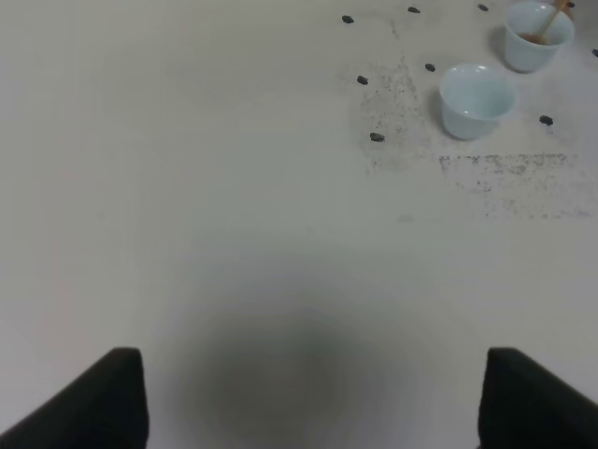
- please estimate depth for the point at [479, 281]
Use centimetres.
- The point at [479, 281] lies at roughly 36.4 centimetres from the camera.
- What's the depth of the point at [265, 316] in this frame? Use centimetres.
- The point at [265, 316] lies at roughly 34.0 centimetres from the camera.
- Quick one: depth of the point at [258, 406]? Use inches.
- In this image, the depth of the point at [258, 406] is roughly 12.2 inches.
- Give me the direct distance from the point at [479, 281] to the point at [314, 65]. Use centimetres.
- The straight-line distance between the point at [479, 281] and the point at [314, 65] is 22.1 centimetres.
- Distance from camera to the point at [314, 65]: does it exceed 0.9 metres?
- no
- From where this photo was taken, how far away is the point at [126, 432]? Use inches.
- In this image, the depth of the point at [126, 432] is roughly 3.4 inches.
